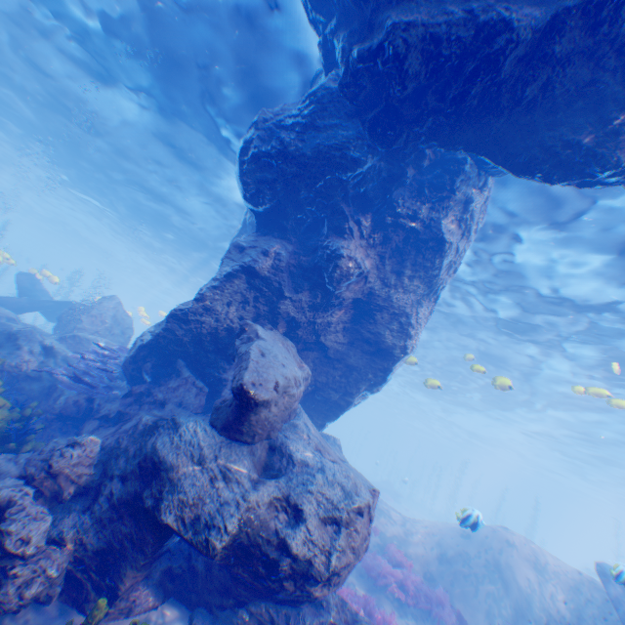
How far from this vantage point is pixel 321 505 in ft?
16.7

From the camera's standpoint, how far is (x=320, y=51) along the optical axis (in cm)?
744

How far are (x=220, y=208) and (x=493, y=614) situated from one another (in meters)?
21.9

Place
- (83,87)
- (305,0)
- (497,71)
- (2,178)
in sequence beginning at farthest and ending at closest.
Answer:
(2,178) > (83,87) > (305,0) > (497,71)

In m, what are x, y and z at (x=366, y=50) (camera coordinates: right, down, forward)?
(0.98, -4.73, 5.64)

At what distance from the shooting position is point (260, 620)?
16.6ft

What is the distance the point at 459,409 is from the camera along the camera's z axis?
38.5 meters

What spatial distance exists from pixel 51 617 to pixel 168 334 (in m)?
5.06

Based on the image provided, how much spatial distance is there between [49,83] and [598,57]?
846 inches

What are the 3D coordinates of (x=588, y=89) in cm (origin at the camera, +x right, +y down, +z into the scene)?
(423, -342, 479)

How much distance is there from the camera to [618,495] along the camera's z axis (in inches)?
1690

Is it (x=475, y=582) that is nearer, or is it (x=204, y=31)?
(x=204, y=31)

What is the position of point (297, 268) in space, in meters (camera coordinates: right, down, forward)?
(-0.39, -1.15, 8.09)

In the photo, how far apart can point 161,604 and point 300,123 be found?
9699 millimetres

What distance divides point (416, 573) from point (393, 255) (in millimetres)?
11633

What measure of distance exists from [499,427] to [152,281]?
54352 mm

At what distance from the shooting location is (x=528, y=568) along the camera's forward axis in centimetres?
1152

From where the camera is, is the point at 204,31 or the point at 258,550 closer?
the point at 258,550

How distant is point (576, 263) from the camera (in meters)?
11.2

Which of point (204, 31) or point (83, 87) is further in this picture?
point (83, 87)

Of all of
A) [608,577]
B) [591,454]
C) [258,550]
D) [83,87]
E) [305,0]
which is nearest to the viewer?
[258,550]

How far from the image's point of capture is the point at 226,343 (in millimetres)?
7883

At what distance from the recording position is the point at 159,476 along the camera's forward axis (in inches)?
184
